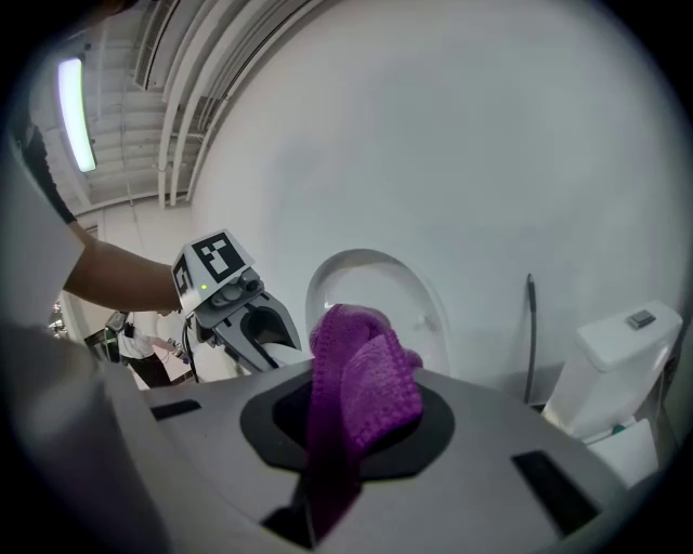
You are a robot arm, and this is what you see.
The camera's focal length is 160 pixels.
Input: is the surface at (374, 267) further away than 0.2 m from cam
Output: yes
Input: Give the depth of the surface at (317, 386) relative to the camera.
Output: around 6.9 cm
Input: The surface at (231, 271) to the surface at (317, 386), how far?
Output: around 17.7 cm
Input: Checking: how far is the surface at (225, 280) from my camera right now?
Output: around 16.5 cm
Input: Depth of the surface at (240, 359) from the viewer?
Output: around 15.8 cm
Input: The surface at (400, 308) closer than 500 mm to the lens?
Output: yes
